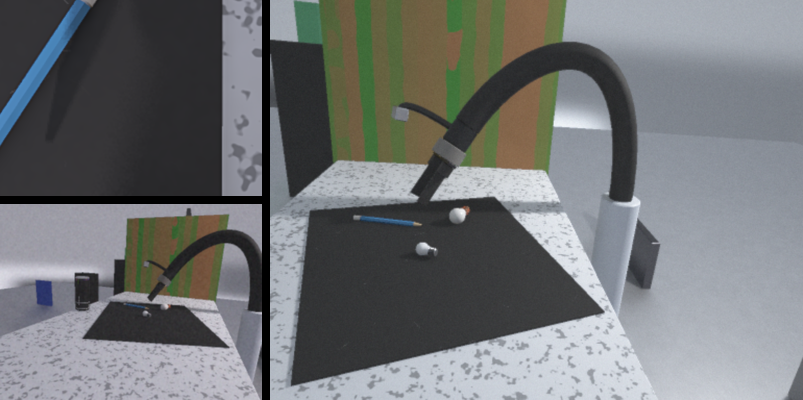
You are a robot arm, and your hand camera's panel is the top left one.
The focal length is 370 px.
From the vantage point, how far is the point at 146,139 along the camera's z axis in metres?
0.17

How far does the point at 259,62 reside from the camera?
175 millimetres

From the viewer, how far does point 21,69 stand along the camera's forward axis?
19.0 cm

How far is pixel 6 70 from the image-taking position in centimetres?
19.1

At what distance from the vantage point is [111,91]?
7.12 inches

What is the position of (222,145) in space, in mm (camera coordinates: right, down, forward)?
(43, 22, 170)

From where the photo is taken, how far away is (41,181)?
17.8 centimetres

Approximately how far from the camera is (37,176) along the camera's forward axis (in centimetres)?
17.9

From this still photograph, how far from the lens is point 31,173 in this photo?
179 millimetres

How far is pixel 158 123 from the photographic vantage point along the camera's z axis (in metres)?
0.17
